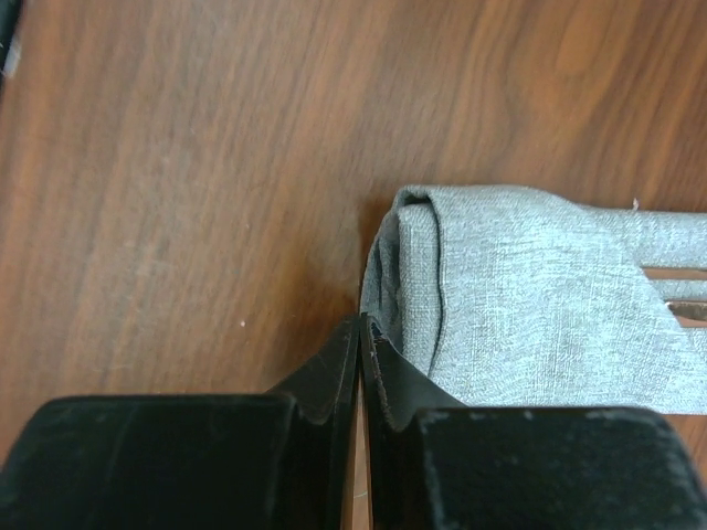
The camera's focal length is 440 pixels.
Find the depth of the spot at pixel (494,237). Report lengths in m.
The camera is 0.14 m from the spot at pixel (494,237).
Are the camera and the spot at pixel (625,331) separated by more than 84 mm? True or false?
true
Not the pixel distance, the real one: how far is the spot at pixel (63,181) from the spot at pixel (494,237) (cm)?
14 cm or so.
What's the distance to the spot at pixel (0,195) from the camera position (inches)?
The spot at pixel (0,195) sits about 5 in away.
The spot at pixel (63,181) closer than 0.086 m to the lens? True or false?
false
